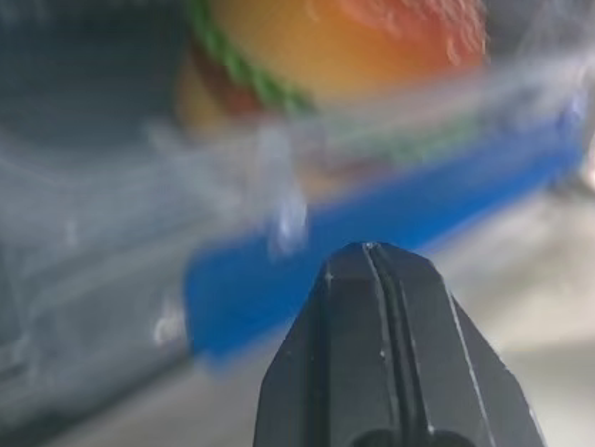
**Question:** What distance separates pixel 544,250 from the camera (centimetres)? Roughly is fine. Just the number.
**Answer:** 26

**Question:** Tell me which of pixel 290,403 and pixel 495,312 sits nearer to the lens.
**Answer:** pixel 290,403

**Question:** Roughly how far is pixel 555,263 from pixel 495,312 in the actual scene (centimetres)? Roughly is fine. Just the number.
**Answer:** 5

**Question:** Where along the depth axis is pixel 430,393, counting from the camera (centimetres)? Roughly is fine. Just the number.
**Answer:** 6

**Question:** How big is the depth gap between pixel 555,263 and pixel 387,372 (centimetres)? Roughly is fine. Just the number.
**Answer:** 19

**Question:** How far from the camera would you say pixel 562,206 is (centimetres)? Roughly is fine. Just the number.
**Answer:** 29

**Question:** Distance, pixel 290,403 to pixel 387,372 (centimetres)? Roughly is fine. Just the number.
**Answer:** 1

